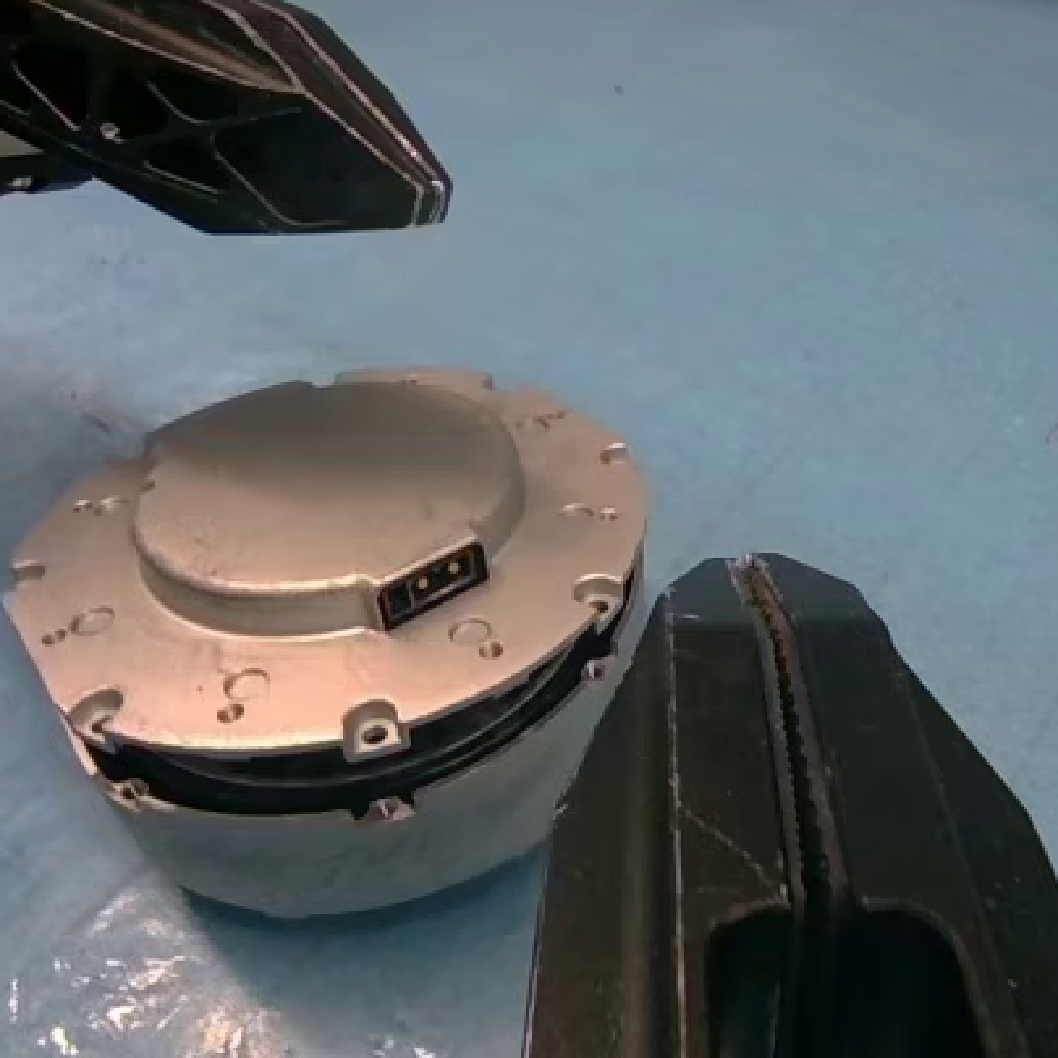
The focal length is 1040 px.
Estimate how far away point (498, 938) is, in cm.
14.2
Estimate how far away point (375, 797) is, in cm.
12.4
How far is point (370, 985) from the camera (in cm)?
13.8
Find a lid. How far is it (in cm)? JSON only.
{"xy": [326, 493], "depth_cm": 14.4}
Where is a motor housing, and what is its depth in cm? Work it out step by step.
Location: (362, 828)
Edge pixels: (74, 748), (648, 519)
Size in pixels = sqrt((648 - 74)^2 + (748 - 519)^2) = 618 px
Actual size ≈ 8.0 cm
Depth = focal length * actual size / size in pixels = 1040 * 8.0 / 618 = 13.5 cm
